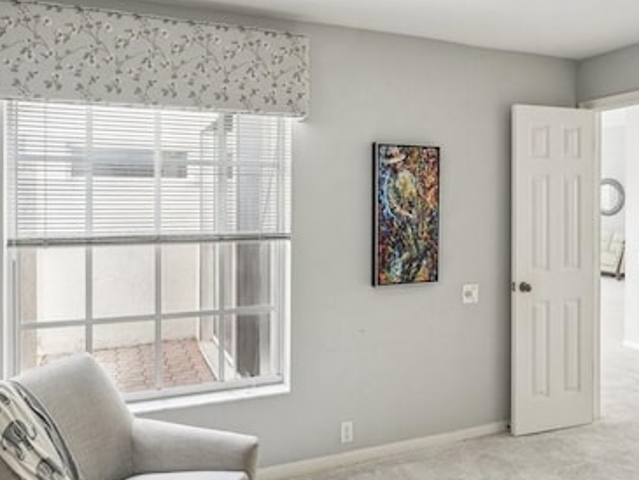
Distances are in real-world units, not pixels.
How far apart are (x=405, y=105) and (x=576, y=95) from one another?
1.42 metres

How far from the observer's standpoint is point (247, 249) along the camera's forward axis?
10.4ft

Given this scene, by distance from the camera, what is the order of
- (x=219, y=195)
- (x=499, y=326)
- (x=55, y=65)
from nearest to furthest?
(x=55, y=65) → (x=219, y=195) → (x=499, y=326)

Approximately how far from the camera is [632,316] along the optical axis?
5.85 meters

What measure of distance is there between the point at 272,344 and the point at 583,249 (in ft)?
7.15

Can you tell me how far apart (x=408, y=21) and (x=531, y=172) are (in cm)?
129

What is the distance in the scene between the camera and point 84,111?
268 centimetres

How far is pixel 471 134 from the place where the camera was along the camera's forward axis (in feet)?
11.7

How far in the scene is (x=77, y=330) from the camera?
2.83 meters

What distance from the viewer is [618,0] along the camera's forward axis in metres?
2.74

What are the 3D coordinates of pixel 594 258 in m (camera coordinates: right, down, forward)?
(1.84, 0.12, 3.86)

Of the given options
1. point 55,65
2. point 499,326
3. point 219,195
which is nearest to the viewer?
point 55,65

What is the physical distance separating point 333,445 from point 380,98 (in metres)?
1.99

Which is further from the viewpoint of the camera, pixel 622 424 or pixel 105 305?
pixel 622 424

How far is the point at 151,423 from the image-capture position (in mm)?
2353

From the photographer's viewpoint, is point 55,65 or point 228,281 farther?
point 228,281

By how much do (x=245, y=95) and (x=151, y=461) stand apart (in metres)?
1.72

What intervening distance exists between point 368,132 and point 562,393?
7.06 ft

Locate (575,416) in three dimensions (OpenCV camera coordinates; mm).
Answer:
(1676, 1148, 3839)

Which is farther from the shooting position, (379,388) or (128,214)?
(379,388)

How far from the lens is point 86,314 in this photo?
2.82m

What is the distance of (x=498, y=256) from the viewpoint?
369 centimetres

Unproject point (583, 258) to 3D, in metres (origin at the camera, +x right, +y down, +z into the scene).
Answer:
(1.76, 0.12, 3.84)
